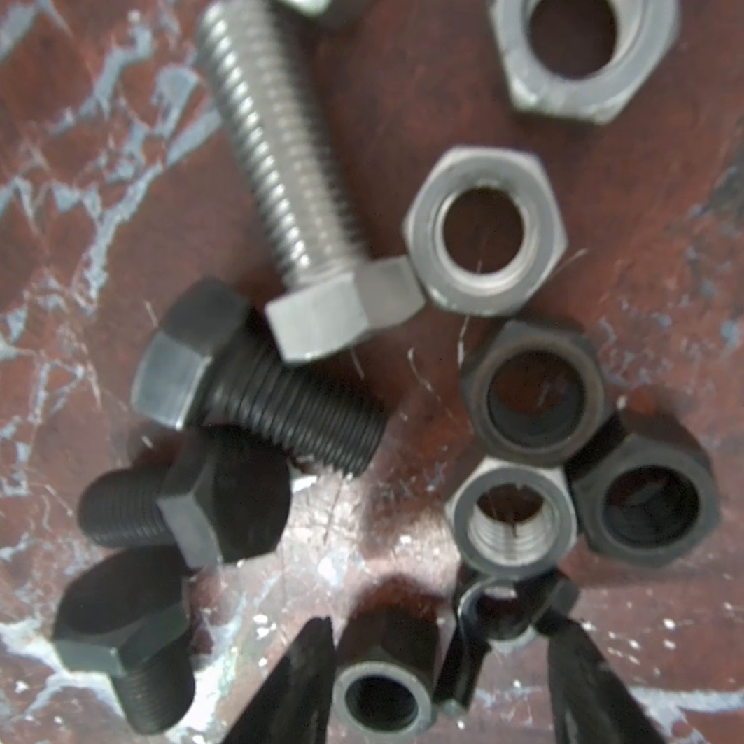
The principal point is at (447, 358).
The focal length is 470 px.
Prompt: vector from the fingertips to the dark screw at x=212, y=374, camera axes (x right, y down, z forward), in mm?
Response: (-35, -50, -18)

